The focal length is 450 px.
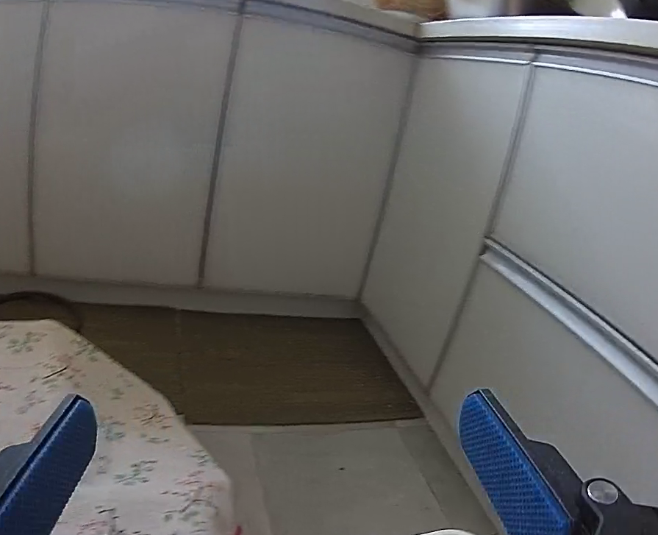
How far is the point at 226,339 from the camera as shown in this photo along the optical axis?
999 millimetres

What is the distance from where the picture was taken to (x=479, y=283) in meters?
0.723

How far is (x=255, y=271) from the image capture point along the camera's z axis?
3.428 ft

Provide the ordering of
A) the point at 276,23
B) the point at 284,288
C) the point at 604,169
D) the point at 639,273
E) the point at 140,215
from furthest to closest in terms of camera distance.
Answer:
the point at 284,288 → the point at 140,215 → the point at 276,23 → the point at 604,169 → the point at 639,273

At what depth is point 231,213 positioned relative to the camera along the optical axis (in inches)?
38.01

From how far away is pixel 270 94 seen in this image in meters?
0.881

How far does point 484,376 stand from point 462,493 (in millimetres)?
227

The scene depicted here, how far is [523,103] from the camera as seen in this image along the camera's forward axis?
631 millimetres

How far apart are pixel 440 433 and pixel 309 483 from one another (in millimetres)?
290

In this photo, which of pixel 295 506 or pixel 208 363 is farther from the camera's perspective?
pixel 208 363

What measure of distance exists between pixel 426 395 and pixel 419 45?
2.442ft

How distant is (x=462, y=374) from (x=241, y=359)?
0.463 metres

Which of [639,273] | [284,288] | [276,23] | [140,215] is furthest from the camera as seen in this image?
[284,288]

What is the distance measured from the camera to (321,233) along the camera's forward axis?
3.445ft

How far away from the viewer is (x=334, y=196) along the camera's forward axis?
1.020 metres

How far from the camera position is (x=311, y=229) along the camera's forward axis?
1038 millimetres

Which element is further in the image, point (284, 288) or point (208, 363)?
point (284, 288)

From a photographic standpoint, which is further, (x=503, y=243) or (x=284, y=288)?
(x=284, y=288)

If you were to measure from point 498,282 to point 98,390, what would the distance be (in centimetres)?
58.2

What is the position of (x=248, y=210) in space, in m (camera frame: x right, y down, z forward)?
(-0.175, -0.125, 0.973)

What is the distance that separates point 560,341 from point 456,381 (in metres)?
0.248

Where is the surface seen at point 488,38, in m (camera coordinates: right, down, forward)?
(0.289, -0.397, 0.690)

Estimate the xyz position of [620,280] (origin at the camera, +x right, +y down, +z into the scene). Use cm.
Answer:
(35.4, 1.4, 46.5)
